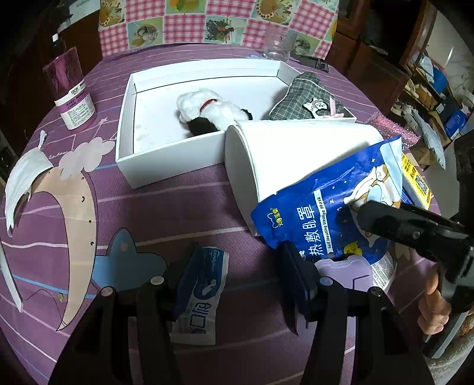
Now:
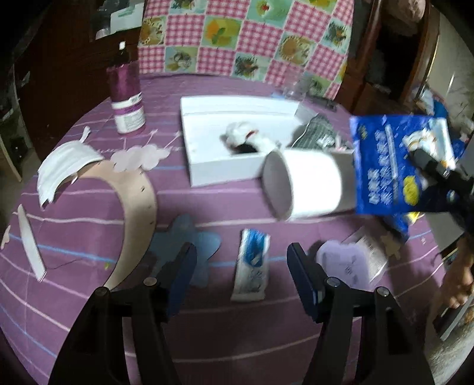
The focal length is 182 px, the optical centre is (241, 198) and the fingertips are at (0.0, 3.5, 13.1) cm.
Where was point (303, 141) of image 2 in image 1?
[285, 105]
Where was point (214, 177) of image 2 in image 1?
[159, 172]
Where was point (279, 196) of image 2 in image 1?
[240, 195]
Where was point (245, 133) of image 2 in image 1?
[199, 104]
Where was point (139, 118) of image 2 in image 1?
[85, 109]
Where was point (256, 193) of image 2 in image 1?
[214, 189]
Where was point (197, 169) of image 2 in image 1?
[132, 165]
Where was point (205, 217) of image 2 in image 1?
[146, 231]
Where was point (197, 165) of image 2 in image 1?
[131, 159]
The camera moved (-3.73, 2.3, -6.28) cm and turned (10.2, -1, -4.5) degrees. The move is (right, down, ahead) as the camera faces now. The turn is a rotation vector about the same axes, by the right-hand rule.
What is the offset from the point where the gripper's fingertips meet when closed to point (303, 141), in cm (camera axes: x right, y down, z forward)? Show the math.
Same point in image 1: (285, 105)
Lens distortion: too large to triangulate
Depth ~ 25.6 cm
Right of the camera ~ 9.6 cm
Down from the camera ~ -8.8 cm
Offset = (right, down, depth) - fingertips = (9.6, -8.8, 25.6) - (0.0, 3.5, 13.1) = (9.6, -12.3, 12.5) cm
Is that point where the fingertips would close? no
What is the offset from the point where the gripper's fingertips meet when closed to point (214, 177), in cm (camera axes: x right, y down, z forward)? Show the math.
Same point in image 1: (159, 172)
Lens distortion: too large to triangulate
Depth ~ 20.5 cm
Right of the camera = (x - centre x) * depth / focal length = (214 - 241) * 20.5 / 182 = -3.0 cm
Down from the camera = (y - centre y) * depth / focal length = (177 - 198) * 20.5 / 182 = -2.4 cm
Offset = (right, down, depth) - fingertips = (-3.0, -2.4, 20.5) - (0.0, 3.5, 13.1) = (-3.0, -5.9, 7.4) cm
Is that point where the fingertips would close? no
